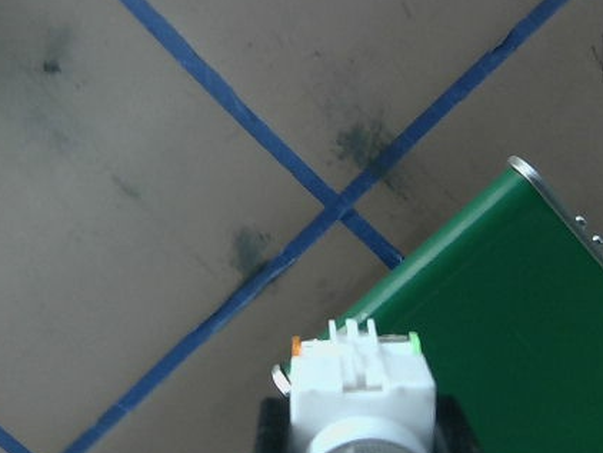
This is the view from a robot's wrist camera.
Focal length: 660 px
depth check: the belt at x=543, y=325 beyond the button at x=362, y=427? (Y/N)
Y.
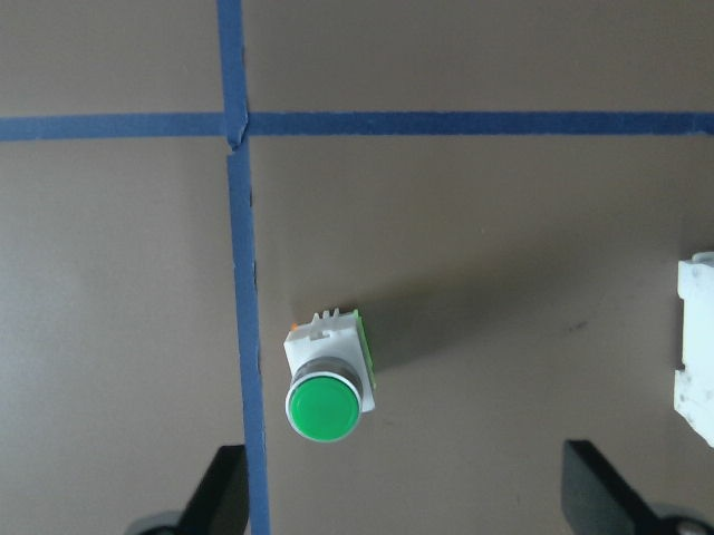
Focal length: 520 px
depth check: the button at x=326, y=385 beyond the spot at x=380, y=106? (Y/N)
N.
